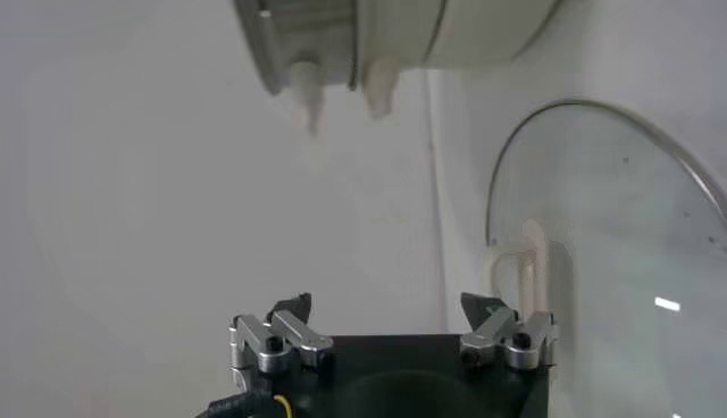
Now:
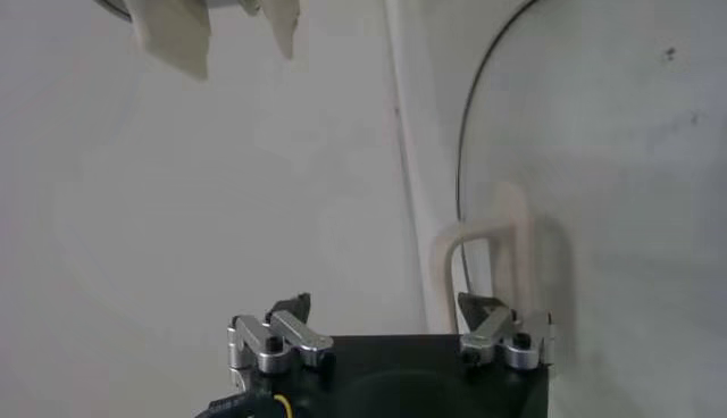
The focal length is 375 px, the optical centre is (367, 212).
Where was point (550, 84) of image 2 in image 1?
[560, 161]
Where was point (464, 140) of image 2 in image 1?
[493, 184]
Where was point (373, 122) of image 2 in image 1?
[409, 157]
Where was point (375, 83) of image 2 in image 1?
[413, 125]
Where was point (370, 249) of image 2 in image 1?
[402, 263]
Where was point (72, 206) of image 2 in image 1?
[160, 216]
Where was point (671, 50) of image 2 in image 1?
[627, 160]
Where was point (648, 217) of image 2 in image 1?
[615, 249]
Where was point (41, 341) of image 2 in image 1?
[126, 327]
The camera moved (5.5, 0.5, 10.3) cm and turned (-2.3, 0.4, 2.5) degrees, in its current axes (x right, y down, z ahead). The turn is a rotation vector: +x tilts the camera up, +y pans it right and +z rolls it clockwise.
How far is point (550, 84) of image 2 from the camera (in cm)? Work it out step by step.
Match in image 1: (560, 161)
Lens distortion: small
With the camera's turn undone = (560, 161) rotated by (2.3, -0.4, -2.5) degrees = (555, 137)
Parallax in y = 137 - 84 = 53 px
Pixels from centre = 137 - 212 = -75 px
Depth = (focal length × move down - pixels from centre × move ahead) / parallax = (375 × 0.5 - (-75) × 10.3) / 53 = (187.5 - (-772.5)) / 53 = 960 / 53 = 18.1 cm
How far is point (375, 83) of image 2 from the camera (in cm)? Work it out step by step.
Match in image 1: (413, 125)
Lens distortion: small
With the camera's turn undone = (413, 125) rotated by (2.3, -0.4, -2.5) degrees = (407, 107)
Parallax in x = 407 - 375 = 32 px
Pixels from centre = 407 - 367 = 40 px
Depth = (focal length × move right - pixels from centre × move ahead) / parallax = (375 × 5.5 - 40 × 10.3) / 32 = (2062.5 - 412) / 32 = 1650.5 / 32 = 51.6 cm
